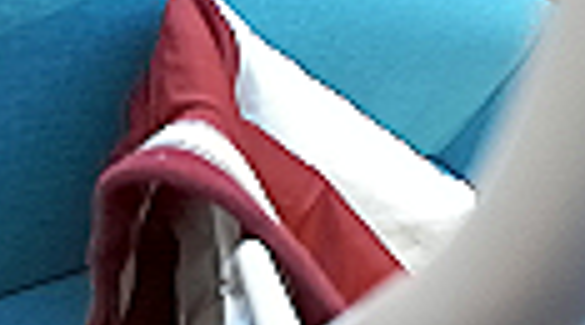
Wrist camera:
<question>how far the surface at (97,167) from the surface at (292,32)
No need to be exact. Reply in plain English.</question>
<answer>Roughly 0.19 m in a straight line.</answer>
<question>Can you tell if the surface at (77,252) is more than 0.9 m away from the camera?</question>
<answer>No</answer>
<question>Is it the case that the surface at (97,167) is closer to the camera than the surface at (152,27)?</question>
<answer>No</answer>
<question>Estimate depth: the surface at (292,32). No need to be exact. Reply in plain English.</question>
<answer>About 0.39 m.</answer>
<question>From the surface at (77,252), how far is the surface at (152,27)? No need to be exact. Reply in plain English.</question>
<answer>Around 0.23 m, point to point.</answer>
